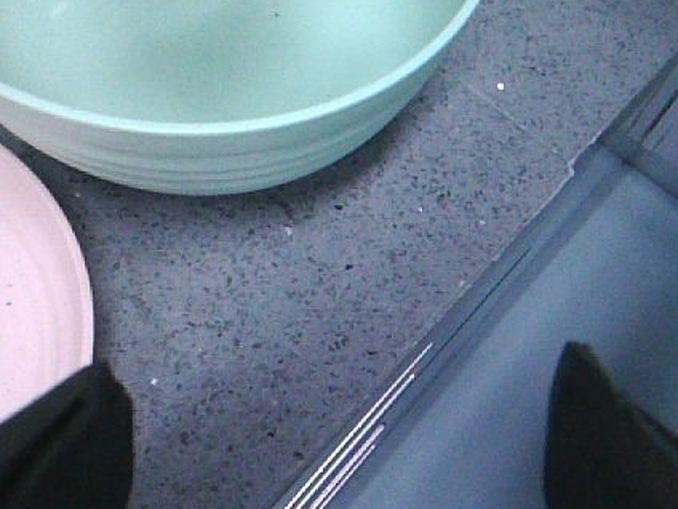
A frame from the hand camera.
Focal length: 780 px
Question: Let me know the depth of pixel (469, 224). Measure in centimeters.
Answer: Close to 30.8 cm.

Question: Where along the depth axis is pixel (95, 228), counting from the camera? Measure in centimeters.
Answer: Around 29.3 cm.

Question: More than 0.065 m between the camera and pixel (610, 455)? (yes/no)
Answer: Yes.

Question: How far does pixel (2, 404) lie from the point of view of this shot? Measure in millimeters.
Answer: That's 257 mm.

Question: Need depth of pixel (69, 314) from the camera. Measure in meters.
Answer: Somewhere near 0.264 m.

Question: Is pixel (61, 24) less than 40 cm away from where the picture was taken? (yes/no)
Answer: Yes.

